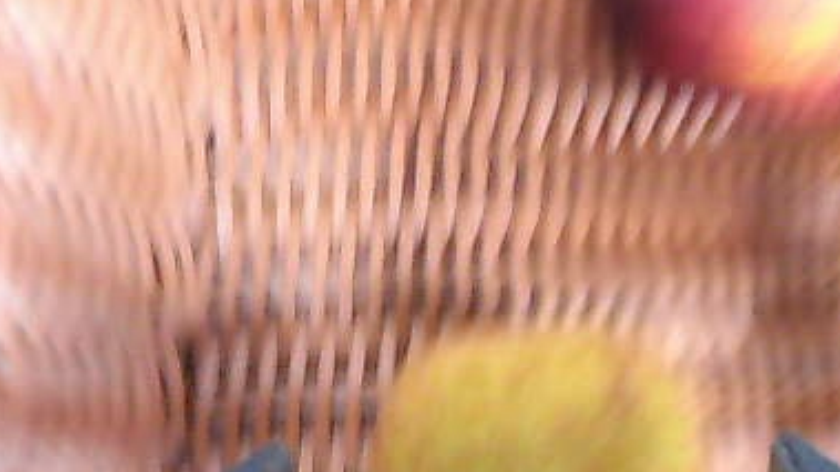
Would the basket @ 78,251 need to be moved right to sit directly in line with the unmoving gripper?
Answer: yes
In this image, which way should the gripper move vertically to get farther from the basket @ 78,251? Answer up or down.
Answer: down
